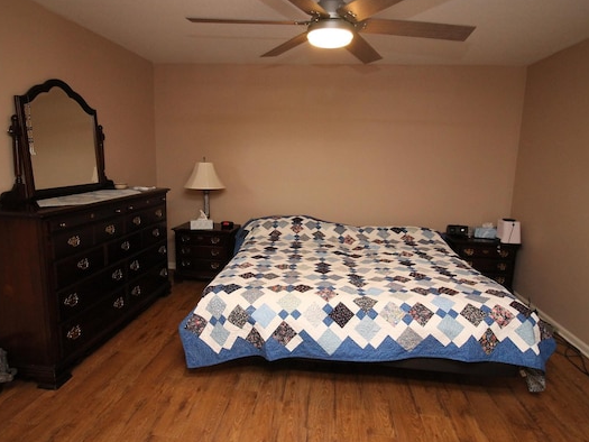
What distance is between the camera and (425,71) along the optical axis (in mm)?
3865

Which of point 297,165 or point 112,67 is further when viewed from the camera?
point 297,165

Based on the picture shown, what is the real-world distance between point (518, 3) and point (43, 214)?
10.1ft

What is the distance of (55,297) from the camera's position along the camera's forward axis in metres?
2.20

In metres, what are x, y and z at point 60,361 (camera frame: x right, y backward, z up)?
(-1.42, -2.25, -0.85)

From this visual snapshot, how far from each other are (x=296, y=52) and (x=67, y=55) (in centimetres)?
188

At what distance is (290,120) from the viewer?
4069 millimetres

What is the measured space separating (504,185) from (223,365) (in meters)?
3.36

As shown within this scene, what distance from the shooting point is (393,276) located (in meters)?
2.63

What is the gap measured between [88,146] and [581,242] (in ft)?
13.1

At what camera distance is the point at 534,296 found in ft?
11.5

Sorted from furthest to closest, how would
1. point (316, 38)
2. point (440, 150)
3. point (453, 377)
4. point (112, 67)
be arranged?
point (440, 150)
point (112, 67)
point (453, 377)
point (316, 38)

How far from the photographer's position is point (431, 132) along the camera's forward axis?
3967 millimetres

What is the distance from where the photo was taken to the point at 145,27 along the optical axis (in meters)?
2.90

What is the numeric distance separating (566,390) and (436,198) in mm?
2166

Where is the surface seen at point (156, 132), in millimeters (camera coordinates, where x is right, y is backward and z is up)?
(-1566, -4198, 1002)

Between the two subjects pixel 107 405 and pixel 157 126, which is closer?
pixel 107 405

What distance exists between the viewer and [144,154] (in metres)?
3.98

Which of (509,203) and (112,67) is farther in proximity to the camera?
(509,203)

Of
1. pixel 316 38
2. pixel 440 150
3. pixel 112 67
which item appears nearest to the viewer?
pixel 316 38

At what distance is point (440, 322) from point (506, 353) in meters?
0.41

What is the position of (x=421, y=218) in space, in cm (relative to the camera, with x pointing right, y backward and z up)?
(140, -412, 3)

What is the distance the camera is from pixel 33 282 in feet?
7.00
